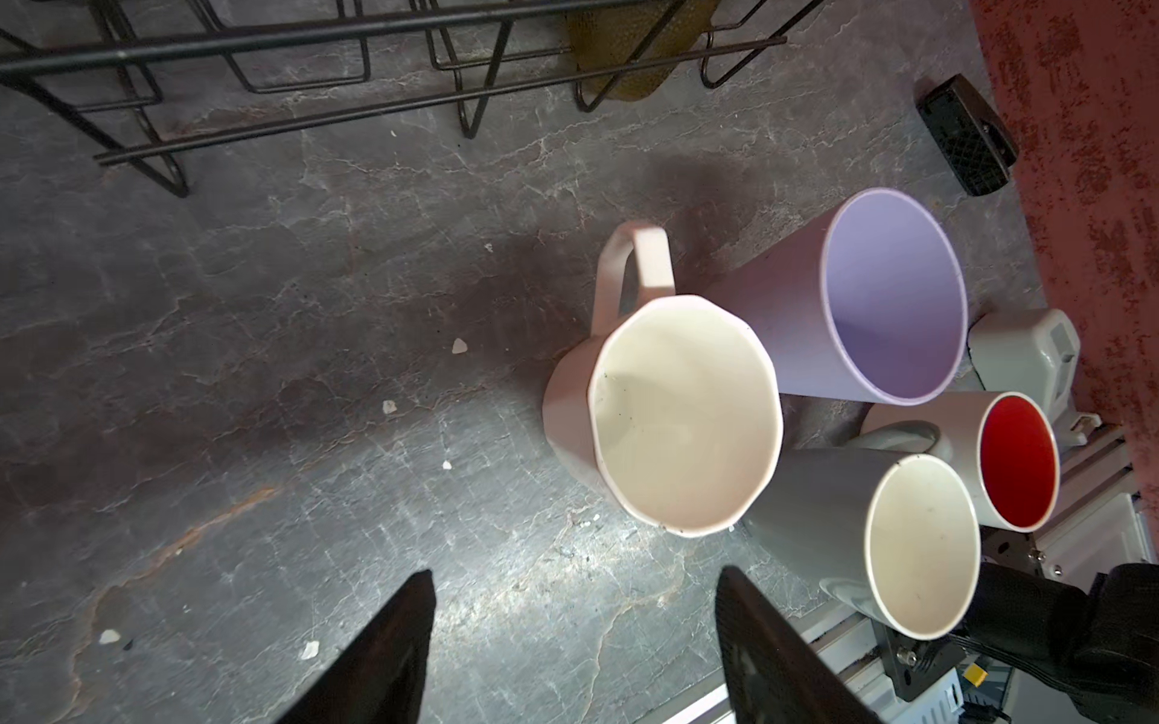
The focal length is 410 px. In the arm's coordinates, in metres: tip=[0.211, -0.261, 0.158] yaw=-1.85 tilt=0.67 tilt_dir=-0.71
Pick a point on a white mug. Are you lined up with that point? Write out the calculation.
White mug: pixel (999, 450)
Spot straight below the gripper: (489, 489)
Offset right in the image ≈ 0.341 m
Offset up in the image ≈ 0.017 m
Image right, in the arm's axes = (cos(yaw), sin(yaw)) = (cos(-1.85), sin(-1.85)) = (-0.276, -0.961)
Image up, in the arm's axes = (-sin(yaw), cos(yaw)) = (0.961, -0.276)
Move = offset right · image right + offset up · image up = 0.341 · (-0.276, -0.961) + 0.017 · (0.961, -0.276) = (-0.078, -0.332) m
Goal = tip + move = (0.211, -0.261) + (-0.078, -0.332) = (0.133, -0.593) m
Length of the move = √((-0.078)² + (-0.332)²) = 0.341 m
Lined up (within 0.02 m)? 0.341 ≥ 0.02, so no
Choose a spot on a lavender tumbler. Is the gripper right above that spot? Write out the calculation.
Lavender tumbler: pixel (851, 300)
Spot straight below the gripper: (489, 489)
Offset right in the image ≈ 0.176 m
Offset up in the image ≈ 0.096 m
Image right, in the arm's axes = (cos(yaw), sin(yaw)) = (cos(-1.85), sin(-1.85)) = (-0.276, -0.961)
Image up, in the arm's axes = (-sin(yaw), cos(yaw)) = (0.961, -0.276)
Move = offset right · image right + offset up · image up = 0.176 · (-0.276, -0.961) + 0.096 · (0.961, -0.276) = (0.044, -0.196) m
Goal = tip + move = (0.211, -0.261) + (0.044, -0.196) = (0.255, -0.457) m
Length of the move = √(0.044² + (-0.196)²) = 0.201 m
Lined up (within 0.02 m)? 0.201 ≥ 0.02, so no
